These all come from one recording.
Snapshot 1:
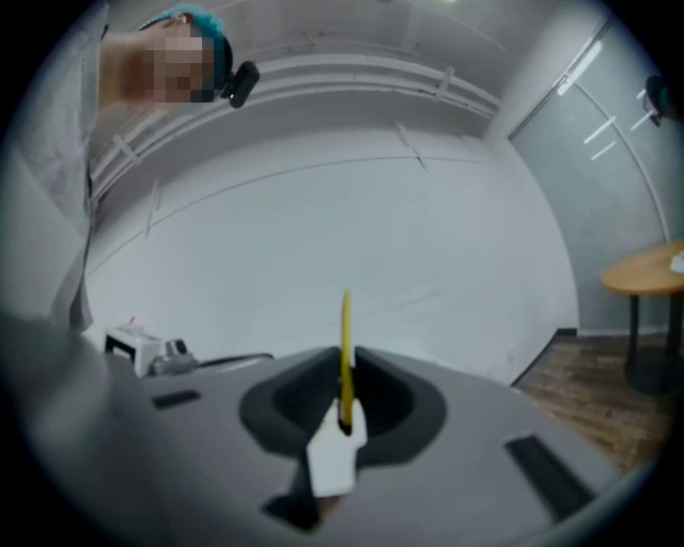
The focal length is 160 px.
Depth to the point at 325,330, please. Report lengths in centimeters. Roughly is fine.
Around 81 cm.
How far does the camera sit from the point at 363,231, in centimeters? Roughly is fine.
Around 94 cm.
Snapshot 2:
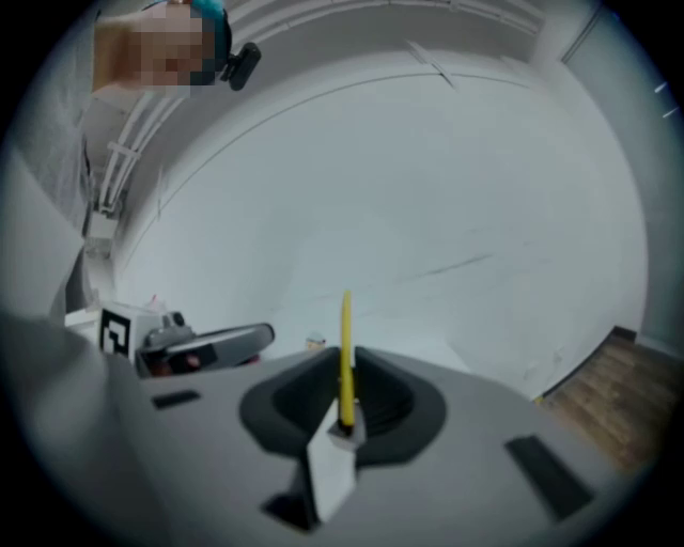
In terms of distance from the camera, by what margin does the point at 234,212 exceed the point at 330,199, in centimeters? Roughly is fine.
Around 10 cm.
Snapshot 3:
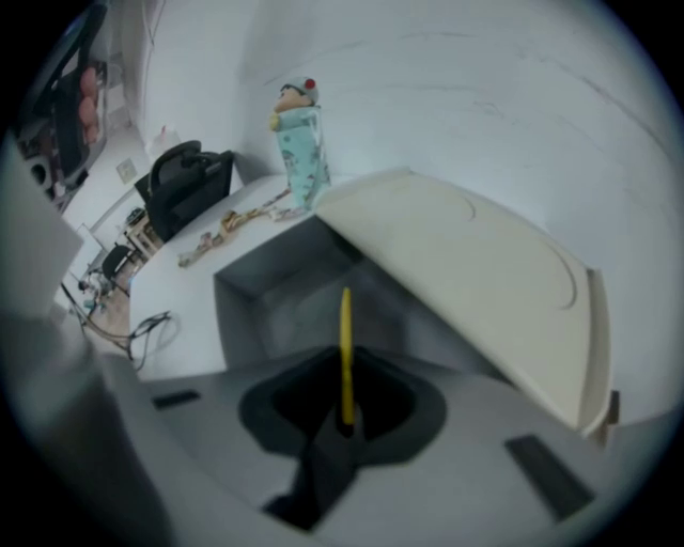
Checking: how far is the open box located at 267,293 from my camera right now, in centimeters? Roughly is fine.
Around 16 cm.
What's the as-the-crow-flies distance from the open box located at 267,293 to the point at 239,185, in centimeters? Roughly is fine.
Around 89 cm.
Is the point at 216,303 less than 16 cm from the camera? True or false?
True.
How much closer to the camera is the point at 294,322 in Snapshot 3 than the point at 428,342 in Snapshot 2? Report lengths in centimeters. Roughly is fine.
43 cm.
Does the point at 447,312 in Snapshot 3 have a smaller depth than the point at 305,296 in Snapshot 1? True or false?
True.
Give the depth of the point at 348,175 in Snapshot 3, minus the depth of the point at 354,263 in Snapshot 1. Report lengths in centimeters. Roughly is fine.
-50 cm.
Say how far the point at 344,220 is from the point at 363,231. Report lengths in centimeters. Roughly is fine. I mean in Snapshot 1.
Around 13 cm.
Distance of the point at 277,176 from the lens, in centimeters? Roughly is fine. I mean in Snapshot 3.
Around 51 cm.
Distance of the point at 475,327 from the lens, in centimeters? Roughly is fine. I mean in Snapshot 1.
Around 83 cm.
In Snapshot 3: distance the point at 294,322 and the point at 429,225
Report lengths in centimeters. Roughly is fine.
Around 14 cm.
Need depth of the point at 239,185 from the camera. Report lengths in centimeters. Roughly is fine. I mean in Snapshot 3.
Around 72 cm.
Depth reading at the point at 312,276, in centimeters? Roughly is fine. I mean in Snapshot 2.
Around 66 cm.
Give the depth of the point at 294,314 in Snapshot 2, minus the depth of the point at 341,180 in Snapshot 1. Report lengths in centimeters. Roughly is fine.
-32 cm.
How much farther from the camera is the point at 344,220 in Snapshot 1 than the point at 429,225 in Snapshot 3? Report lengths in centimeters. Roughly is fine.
84 cm.
